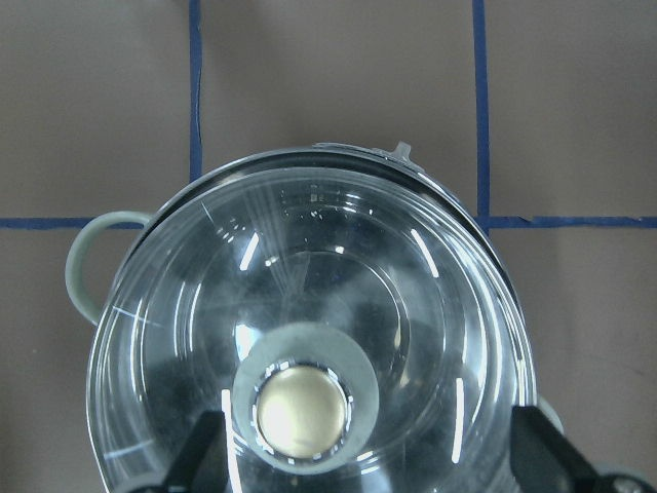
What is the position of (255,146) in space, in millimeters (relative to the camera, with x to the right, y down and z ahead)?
(-63, -84, 401)

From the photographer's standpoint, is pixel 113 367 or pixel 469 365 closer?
pixel 113 367

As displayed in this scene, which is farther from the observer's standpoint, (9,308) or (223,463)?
(9,308)

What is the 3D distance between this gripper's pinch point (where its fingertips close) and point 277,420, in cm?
5.3

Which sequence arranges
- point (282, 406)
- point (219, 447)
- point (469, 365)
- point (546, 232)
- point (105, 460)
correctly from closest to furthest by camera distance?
point (219, 447)
point (282, 406)
point (105, 460)
point (469, 365)
point (546, 232)

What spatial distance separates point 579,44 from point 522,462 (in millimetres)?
380

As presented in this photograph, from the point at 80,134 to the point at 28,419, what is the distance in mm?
246

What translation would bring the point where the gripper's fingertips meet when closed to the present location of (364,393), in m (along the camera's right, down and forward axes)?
(0.004, 0.010, 0.058)

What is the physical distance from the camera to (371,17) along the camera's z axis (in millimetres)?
401

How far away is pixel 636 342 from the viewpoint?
15.54 inches

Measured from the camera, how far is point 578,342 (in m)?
0.395

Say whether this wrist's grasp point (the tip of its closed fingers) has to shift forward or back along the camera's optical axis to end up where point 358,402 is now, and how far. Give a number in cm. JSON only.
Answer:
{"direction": "forward", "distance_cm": 5.3}

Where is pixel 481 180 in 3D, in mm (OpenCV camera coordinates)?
(126, -55, 397)

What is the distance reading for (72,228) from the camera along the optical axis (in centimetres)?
40.3

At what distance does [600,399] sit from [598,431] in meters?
0.027

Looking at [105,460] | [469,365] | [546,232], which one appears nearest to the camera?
[105,460]

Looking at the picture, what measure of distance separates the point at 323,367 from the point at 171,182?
26.0 centimetres

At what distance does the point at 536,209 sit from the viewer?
0.397 metres

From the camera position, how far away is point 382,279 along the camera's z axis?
0.348 m

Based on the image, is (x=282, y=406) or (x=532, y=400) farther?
(x=532, y=400)

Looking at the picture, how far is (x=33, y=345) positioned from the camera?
40.3 centimetres

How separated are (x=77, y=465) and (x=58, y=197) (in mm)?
227

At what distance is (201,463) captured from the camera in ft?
0.386

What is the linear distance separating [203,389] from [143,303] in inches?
3.19

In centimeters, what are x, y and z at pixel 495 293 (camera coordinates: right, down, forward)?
(9.3, 2.6, 27.1)

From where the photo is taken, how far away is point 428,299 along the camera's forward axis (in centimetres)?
32.9

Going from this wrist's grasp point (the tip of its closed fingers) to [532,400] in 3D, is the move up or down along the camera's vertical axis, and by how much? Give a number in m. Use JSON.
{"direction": "down", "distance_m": 0.028}
